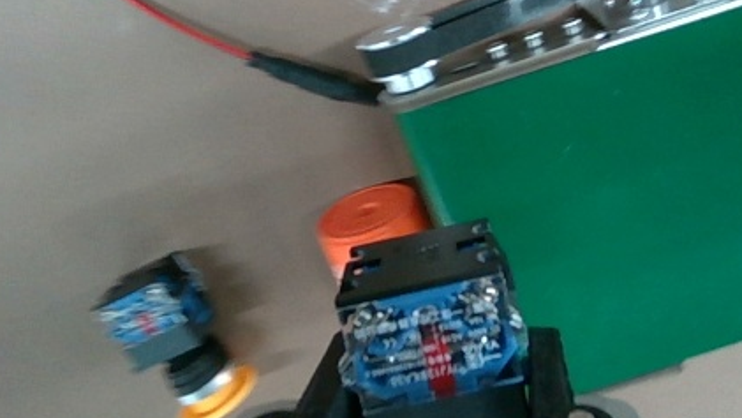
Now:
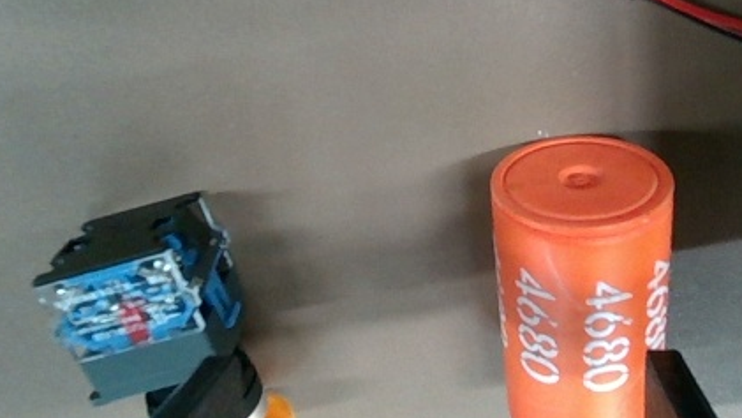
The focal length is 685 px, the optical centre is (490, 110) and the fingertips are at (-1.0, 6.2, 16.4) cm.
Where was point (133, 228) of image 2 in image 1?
[141, 275]
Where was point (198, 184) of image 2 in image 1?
[175, 247]
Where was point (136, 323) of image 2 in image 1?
[145, 324]
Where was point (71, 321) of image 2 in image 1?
[111, 328]
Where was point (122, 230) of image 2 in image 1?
[136, 277]
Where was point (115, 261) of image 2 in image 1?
[129, 292]
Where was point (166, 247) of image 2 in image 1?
[156, 281]
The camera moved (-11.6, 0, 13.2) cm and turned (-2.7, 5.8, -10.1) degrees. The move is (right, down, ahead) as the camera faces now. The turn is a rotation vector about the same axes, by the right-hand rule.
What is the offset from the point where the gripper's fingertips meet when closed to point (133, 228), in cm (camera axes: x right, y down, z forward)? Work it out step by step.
Same point in image 1: (141, 275)
Lens distortion: small
Corrected for the turn = (141, 275) rotated by (2.7, -5.8, 10.1) degrees = (30, 177)
Disparity in x = 30 - 133 = -103 px
Pixels from centre = 30 - 490 = -460 px
Depth = (focal length · move right - pixels from centre · move ahead) / disparity = (685 · (-11.6) - (-460) · 13.2) / (-103) = (-7946 - (-6072)) / (-103) = -1874 / (-103) = 18.2 cm
Right of the camera = (x - centre x) · depth / focal length = (133 - 490) · 18.2 / 685 = -9.5 cm
Down from the camera = (y - centre y) · depth / focal length = (228 - 110) · 18.2 / 685 = 3.1 cm
From the fingertips = (right, down, depth) - fingertips = (-9.5, 3.1, 18.2) - (-1.0, 6.2, 16.4) = (-8.5, -3.1, 1.8) cm
If I closed now, would that point be between the fingertips? no
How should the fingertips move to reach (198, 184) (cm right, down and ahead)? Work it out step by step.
Same point in image 1: (175, 247)
Lens distortion: small
Corrected for the turn = (175, 247) rotated by (2.7, -5.8, 10.1) degrees = (72, 154)
Disparity in x = 72 - 198 = -126 px
Pixels from centre = 72 - 490 = -418 px
Depth = (focal length · move right - pixels from centre · move ahead) / disparity = (685 · (-11.6) - (-418) · 13.2) / (-126) = (-7946 - (-5517.6)) / (-126) = -2428.4 / (-126) = 19.3 cm
Right of the camera = (x - centre x) · depth / focal length = (198 - 490) · 19.3 / 685 = -8.2 cm
Down from the camera = (y - centre y) · depth / focal length = (184 - 110) · 19.3 / 685 = 2.1 cm
From the fingertips = (right, down, depth) - fingertips = (-8.2, 2.1, 19.3) - (-1.0, 6.2, 16.4) = (-7.2, -4.1, 2.9) cm
If I closed now, would that point be between the fingertips? no
